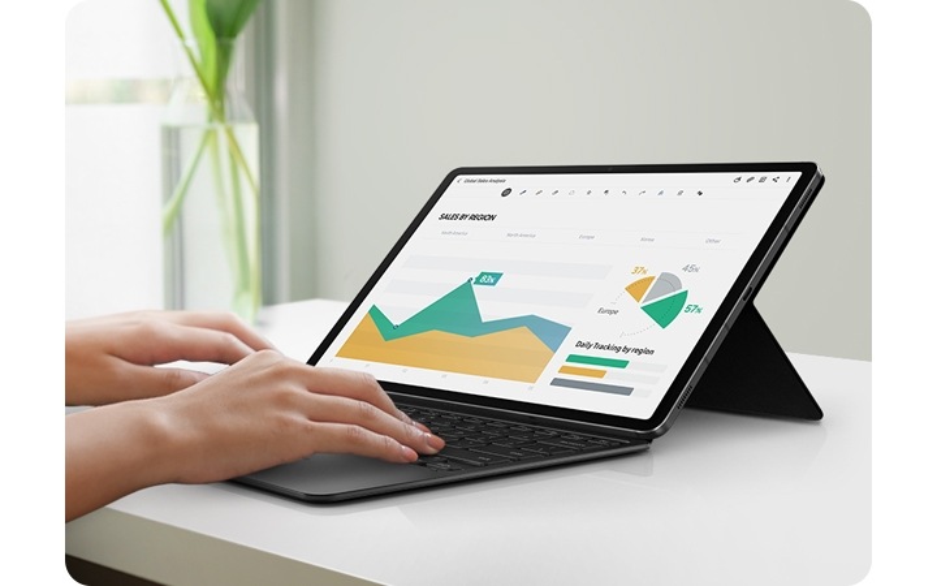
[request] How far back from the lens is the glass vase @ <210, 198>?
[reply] It's about 163.1 cm away.
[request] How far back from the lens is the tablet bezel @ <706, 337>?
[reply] It's about 97.6 cm away.
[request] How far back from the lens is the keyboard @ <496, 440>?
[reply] It's about 95.3 cm away.
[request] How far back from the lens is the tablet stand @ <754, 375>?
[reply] It's about 104.9 cm away.
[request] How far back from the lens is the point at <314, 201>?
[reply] It's about 197.8 cm away.
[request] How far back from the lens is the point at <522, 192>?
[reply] It's about 117.2 cm away.
